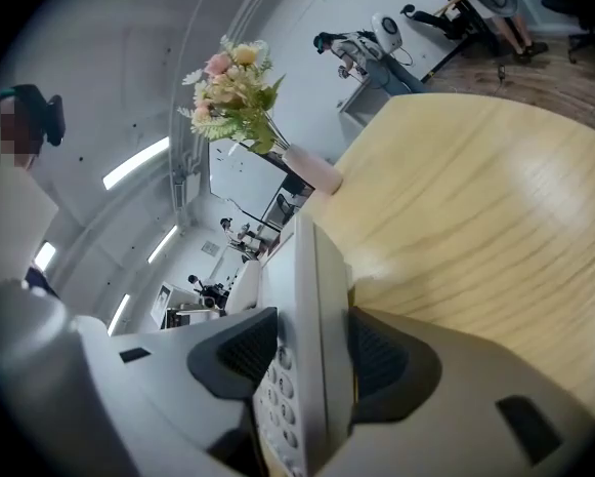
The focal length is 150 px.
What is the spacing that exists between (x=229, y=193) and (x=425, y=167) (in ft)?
7.560

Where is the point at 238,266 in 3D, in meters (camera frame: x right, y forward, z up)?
(-2.321, 5.894, -1.079)

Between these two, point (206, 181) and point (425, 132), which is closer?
point (425, 132)

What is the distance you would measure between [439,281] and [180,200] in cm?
508.3

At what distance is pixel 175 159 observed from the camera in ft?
9.437

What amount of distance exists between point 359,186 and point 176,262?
6.400 metres

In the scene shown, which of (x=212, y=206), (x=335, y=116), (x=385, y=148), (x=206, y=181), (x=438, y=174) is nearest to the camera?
(x=438, y=174)

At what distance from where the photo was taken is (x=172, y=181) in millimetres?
2917

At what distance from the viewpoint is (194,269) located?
503.3 centimetres

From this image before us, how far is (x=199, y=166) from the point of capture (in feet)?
11.778

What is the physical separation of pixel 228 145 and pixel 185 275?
17.086ft

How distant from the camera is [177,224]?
14.514ft

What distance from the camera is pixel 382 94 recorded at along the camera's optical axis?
1.748 m

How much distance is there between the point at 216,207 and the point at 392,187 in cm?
565.8

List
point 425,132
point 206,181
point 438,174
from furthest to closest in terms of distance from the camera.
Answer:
point 206,181, point 425,132, point 438,174

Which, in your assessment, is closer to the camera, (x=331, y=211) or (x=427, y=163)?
(x=427, y=163)

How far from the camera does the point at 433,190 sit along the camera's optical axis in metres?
0.102

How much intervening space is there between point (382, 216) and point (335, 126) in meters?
3.059

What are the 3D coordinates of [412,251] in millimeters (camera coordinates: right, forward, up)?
(90, 104, -11)

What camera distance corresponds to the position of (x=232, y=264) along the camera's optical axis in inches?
229.44

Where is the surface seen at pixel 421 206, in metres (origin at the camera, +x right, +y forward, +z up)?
(0.108, 0.110, 0.027)

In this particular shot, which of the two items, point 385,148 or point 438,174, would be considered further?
point 385,148

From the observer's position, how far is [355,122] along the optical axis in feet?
6.037
